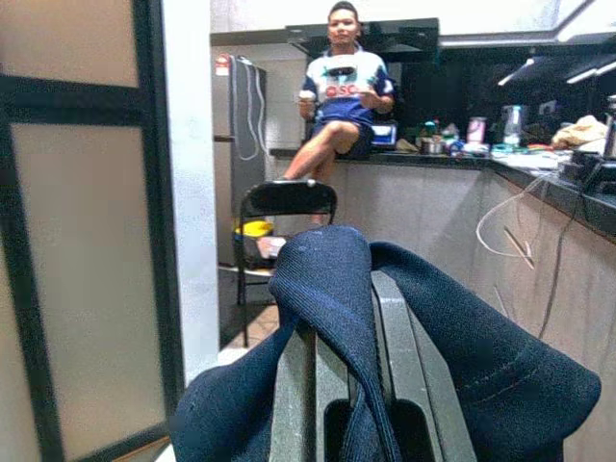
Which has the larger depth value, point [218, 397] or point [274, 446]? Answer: point [218, 397]
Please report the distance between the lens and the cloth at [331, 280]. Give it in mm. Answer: 87mm
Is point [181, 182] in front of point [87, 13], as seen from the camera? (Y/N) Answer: N
